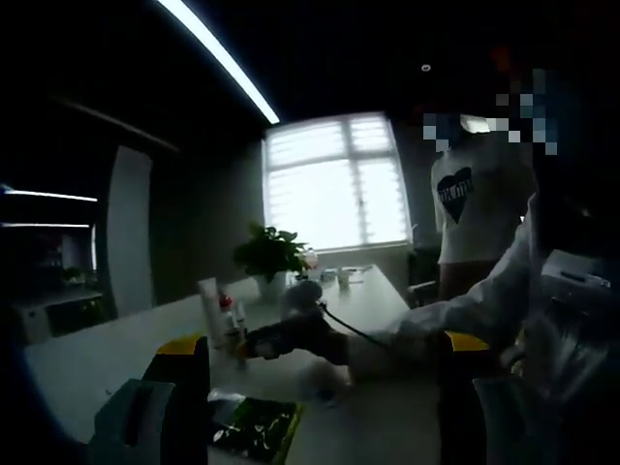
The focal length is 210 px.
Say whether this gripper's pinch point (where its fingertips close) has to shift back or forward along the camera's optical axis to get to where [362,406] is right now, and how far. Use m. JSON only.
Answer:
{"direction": "forward", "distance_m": 0.094}

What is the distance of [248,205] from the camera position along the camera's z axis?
95.89 inches

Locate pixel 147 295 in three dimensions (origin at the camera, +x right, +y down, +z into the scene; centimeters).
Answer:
(-236.7, 72.6, 206.3)

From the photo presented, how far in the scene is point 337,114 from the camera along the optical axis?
2325mm

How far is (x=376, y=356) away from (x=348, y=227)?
2.121 m

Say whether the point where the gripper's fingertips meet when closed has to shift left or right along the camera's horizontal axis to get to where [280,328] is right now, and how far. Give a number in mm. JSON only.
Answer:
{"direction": "left", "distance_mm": 59}

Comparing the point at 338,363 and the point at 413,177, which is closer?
the point at 338,363

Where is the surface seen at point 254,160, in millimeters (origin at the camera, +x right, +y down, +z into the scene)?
(-823, -1082, 2423)

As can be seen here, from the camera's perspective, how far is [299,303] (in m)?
0.310

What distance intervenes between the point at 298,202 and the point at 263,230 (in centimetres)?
148.4

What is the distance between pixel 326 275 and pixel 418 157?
1.897m

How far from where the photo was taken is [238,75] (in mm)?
1270

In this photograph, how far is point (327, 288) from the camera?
3.469ft

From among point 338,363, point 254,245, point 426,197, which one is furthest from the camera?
point 426,197

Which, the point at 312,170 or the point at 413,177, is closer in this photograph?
the point at 413,177

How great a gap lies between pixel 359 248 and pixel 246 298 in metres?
1.577

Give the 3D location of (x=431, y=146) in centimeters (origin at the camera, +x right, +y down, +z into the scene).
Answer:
(141.8, -120.8, 206.9)

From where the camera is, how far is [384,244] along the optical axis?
223.8 centimetres

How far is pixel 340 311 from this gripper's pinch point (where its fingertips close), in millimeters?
578

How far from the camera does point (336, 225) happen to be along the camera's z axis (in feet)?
7.788

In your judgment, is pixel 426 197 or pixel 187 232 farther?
pixel 187 232

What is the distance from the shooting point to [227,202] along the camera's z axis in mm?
2479

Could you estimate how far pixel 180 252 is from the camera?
2.611 metres

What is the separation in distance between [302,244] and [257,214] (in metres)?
1.582

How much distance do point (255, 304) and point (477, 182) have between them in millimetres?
947

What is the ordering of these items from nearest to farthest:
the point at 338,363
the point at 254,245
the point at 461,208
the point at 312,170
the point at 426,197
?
the point at 338,363
the point at 461,208
the point at 254,245
the point at 426,197
the point at 312,170

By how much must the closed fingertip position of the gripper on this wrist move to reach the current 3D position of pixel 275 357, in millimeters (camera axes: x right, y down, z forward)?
(-66, 135, 168)
